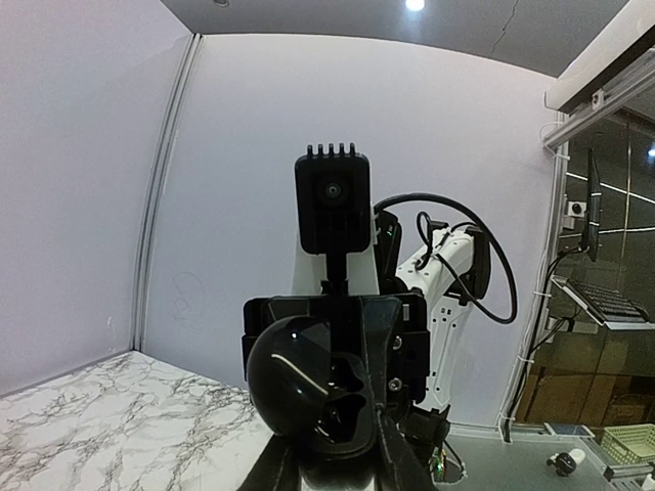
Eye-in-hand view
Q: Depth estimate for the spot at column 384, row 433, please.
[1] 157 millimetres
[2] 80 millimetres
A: [2]
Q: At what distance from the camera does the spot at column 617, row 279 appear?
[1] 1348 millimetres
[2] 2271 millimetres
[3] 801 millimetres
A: [2]
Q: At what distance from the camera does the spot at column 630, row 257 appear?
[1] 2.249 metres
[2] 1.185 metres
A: [1]
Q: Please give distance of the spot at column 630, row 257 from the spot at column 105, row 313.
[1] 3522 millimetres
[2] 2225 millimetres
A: [1]
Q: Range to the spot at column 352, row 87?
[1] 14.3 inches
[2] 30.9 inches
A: [2]
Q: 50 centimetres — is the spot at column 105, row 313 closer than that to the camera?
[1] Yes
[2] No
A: [2]
